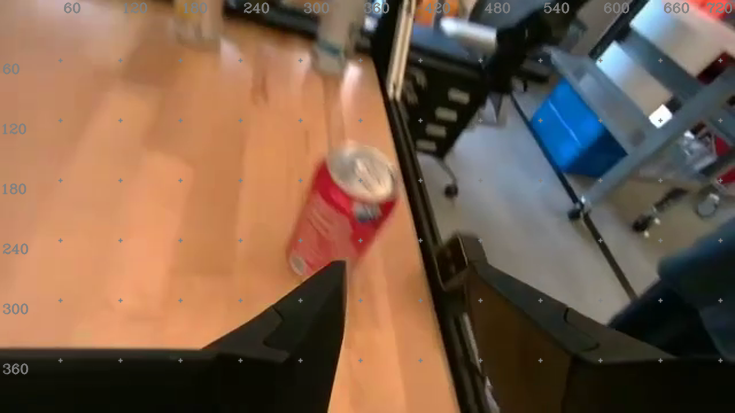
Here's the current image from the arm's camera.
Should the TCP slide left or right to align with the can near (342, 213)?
Left

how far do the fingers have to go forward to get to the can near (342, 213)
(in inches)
5.4 inches

